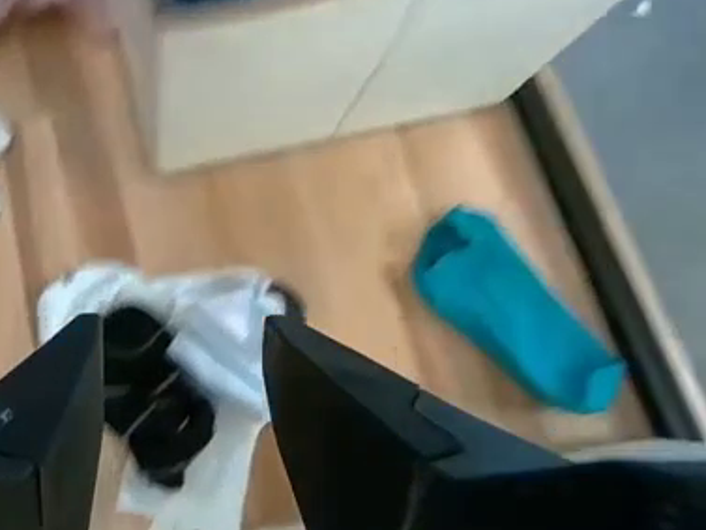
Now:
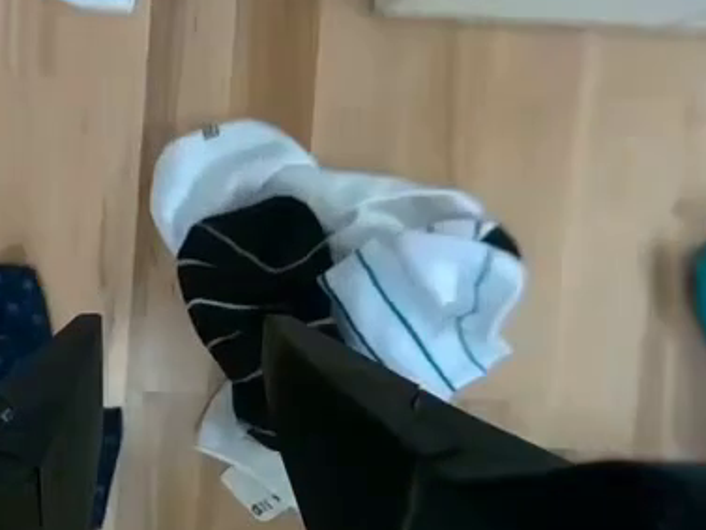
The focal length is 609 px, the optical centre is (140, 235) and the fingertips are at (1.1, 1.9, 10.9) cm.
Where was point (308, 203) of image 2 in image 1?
[140, 307]
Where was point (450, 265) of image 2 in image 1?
[237, 311]
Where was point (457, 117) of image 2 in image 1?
[228, 223]
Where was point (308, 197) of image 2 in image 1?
[139, 303]
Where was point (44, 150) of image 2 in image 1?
out of view
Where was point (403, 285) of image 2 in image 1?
[218, 335]
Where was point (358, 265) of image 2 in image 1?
[187, 333]
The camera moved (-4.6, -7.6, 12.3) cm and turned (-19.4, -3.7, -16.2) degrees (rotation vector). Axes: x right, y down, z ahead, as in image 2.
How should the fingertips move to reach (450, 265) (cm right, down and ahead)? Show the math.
Same point in image 1: (237, 311)
Lens distortion: small
Without the rotation = (237, 311) rotated by (19.4, 3.7, 16.2) degrees = (282, 135)
Disparity in x = 282 - 450 = -168 px
Pixels from centre = 282 - 140 = 142 px
Depth = (focal length × move right - pixels from centre × move ahead) / disparity = (609 × (-4.6) - 142 × 12.3) / (-168) = (-2801.4 - 1746.6) / (-168) = -4548 / (-168) = 27.1 cm
Right of the camera = (x - centre x) × depth / focal length = (450 - 140) × 27.1 / 609 = 13.8 cm
Down from the camera = (y - centre y) × depth / focal length = (265 - 235) × 27.1 / 609 = 1.3 cm
From the fingertips = (right, down, depth) - fingertips = (13.8, 1.3, 27.1) - (1.1, 1.9, 10.9) = (12.7, -0.6, 16.2) cm
If I closed now, would that point be between the fingertips? no
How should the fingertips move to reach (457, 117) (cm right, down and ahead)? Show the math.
Same point in image 1: (228, 223)
Lens distortion: small
Without the rotation = (228, 223) rotated by (19.4, 3.7, 16.2) degrees = (305, 42)
Disparity in x = 305 - 457 = -152 px
Pixels from centre = 305 - 140 = 165 px
Depth = (focal length × move right - pixels from centre × move ahead) / disparity = (609 × (-4.6) - 165 × 12.3) / (-152) = (-2801.4 - 2029.5) / (-152) = -4830.9 / (-152) = 31.8 cm
Right of the camera ≈ 16.7 cm
Down from the camera ≈ -6.2 cm
From the fingertips = (right, down, depth) - fingertips = (16.7, -6.2, 31.8) - (1.1, 1.9, 10.9) = (15.6, -8.1, 20.9) cm
If I closed now, would that point be between the fingertips? no
